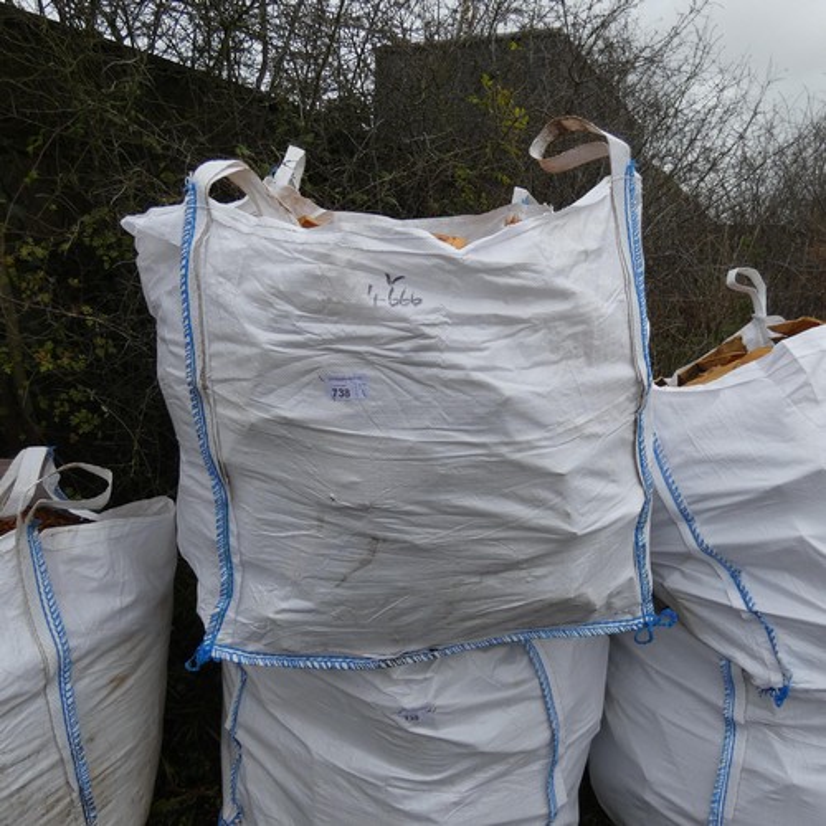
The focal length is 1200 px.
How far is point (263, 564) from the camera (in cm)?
236.5
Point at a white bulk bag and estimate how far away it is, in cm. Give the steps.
Position in the image: (407, 420)
Endpoints: (159, 365), (645, 469)
Apparent size = sqrt((645 - 159)**2 + (469 - 365)**2) = 497 px
Real size ~ 94.4 cm
Distance = focal length * real size / apparent size = 1200 * 94.4 / 497 = 227.9 cm
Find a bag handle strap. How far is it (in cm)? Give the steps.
Position in the image: (65, 503)
Endpoints: (12, 514), (111, 481)
Apparent size = sqrt((111 - 12)**2 + (514 - 481)**2) = 104 px
Real size ~ 23.8 cm
Distance = focal length * real size / apparent size = 1200 * 23.8 / 104 = 274.6 cm
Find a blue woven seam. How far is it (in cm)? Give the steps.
Position in the image: (204, 438)
Endpoints: (187, 184), (210, 656)
Apparent size = sqrt((210 - 187)**2 + (656 - 184)**2) = 473 px
Real size ~ 92.9 cm
Distance = focal length * real size / apparent size = 1200 * 92.9 / 473 = 235.7 cm
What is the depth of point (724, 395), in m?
2.630
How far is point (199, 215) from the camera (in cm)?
225.8
